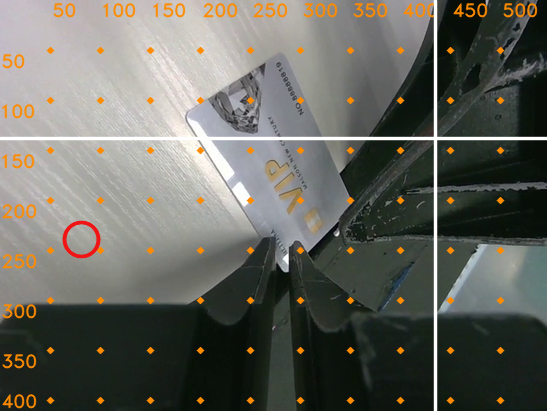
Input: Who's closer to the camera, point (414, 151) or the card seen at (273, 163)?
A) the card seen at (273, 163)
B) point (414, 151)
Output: B
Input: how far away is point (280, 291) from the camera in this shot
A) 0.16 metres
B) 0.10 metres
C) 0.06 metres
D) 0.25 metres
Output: A
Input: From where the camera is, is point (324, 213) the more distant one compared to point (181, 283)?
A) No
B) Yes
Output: B
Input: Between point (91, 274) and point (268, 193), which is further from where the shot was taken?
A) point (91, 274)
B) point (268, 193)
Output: B
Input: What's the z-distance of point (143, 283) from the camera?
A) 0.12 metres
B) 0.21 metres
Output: A
